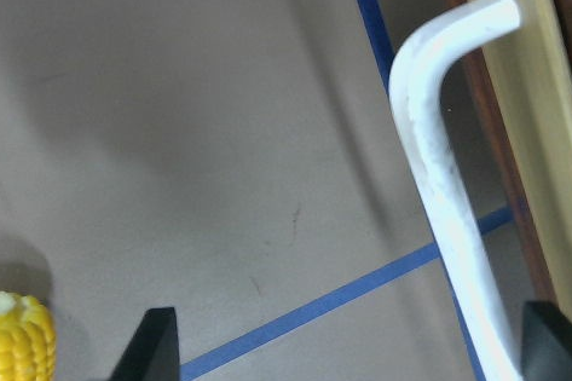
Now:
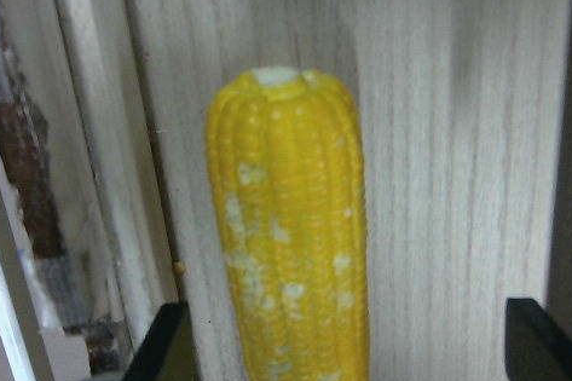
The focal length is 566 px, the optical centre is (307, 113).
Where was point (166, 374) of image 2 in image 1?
on the gripper
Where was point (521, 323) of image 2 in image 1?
on the gripper
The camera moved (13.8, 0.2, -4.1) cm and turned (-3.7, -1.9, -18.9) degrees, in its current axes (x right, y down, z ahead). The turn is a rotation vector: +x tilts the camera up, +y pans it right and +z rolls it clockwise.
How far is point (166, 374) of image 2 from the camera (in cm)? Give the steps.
Same point in image 1: it moves with the camera, so can't triangulate
Depth: about 11.8 cm
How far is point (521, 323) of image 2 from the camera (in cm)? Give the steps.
Same point in image 1: it moves with the camera, so can't triangulate
Depth: about 13.5 cm
